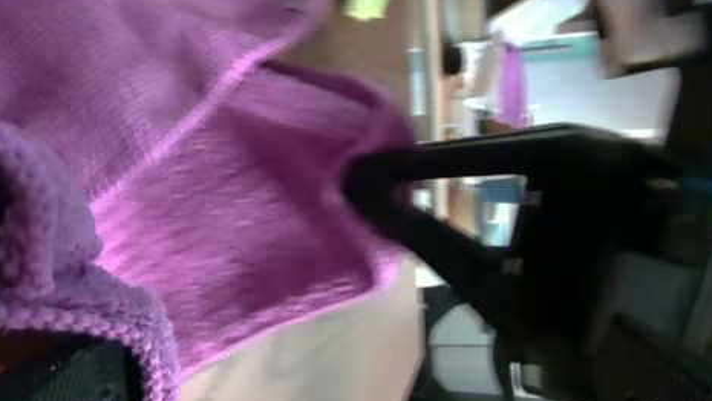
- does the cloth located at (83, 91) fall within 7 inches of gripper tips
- yep
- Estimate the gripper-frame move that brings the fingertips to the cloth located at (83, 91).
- left 3.0 inches / up 1.2 inches / forward 2.3 inches
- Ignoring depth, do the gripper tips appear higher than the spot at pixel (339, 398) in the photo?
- yep
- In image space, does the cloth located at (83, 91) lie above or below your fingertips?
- above
